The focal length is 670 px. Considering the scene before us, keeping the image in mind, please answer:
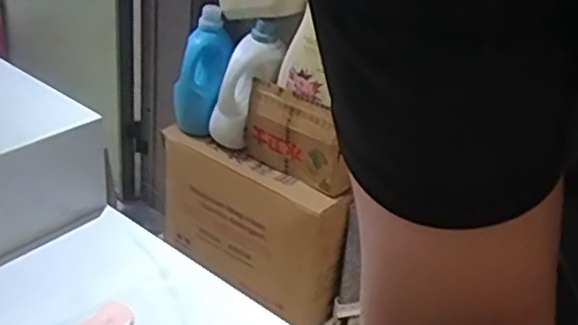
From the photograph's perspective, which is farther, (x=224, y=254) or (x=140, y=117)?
(x=140, y=117)

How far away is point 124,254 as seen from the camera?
0.60 meters

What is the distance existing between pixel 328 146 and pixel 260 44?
0.32 metres

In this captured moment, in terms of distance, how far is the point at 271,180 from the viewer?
153.4cm

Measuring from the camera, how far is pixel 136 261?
597 mm

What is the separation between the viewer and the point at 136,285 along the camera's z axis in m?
0.57

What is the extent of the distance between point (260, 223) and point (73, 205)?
0.88 m

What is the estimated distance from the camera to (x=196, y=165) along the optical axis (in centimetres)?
160.4

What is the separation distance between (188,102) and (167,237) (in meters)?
0.35

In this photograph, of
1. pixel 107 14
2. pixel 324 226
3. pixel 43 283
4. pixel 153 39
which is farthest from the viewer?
pixel 107 14

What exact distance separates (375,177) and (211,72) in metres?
1.38

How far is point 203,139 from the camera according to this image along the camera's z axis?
5.359ft

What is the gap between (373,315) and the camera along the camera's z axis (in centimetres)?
30.7

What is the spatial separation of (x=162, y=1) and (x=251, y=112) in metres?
0.57

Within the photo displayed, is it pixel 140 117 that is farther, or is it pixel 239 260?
pixel 140 117

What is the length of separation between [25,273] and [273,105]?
0.94 meters

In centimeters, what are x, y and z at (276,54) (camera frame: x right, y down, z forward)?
(-2.9, -24.9, 152.9)

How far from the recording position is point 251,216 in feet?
5.00

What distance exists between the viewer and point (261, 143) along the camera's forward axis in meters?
1.55

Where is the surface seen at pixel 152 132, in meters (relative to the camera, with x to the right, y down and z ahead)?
(-0.399, -0.089, 1.966)

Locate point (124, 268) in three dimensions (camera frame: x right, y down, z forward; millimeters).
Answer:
(-144, 93, 588)

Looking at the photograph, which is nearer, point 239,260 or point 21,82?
point 21,82

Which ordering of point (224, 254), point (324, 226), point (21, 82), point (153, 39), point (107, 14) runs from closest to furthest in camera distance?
point (21, 82) → point (324, 226) → point (224, 254) → point (153, 39) → point (107, 14)
